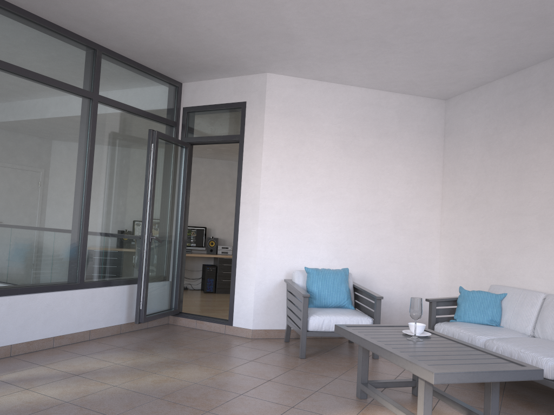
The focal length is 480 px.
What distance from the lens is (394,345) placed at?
3073 mm

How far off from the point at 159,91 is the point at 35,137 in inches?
67.0

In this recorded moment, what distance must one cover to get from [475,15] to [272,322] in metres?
3.49

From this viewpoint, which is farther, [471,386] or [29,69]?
[29,69]

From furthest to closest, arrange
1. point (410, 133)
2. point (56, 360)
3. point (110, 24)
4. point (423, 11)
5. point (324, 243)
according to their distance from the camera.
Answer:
point (410, 133) > point (324, 243) > point (110, 24) > point (56, 360) > point (423, 11)

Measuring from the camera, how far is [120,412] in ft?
9.61

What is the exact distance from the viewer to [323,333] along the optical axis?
14.7ft

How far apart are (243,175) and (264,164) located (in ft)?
0.90

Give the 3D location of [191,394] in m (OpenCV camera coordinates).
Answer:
(-0.59, 1.29, 3.30)

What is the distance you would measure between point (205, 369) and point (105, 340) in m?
1.36

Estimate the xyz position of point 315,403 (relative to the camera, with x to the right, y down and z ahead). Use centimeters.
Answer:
(26, 134, 326)

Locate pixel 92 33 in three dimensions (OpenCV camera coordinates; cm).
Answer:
(-172, -162, 446)

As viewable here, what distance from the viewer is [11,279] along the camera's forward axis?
402 cm

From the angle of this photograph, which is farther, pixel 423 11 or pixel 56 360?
pixel 56 360

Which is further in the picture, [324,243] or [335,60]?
[324,243]

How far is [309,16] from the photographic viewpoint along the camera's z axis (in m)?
3.86

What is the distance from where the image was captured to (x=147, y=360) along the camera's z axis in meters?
4.10

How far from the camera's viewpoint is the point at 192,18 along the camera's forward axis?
402 centimetres

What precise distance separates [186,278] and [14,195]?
19.3ft

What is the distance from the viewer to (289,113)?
5.34 meters

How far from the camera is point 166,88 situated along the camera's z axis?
564 cm

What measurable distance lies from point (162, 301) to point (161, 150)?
1.67 meters

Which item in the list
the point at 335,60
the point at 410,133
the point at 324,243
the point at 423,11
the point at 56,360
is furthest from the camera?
the point at 410,133
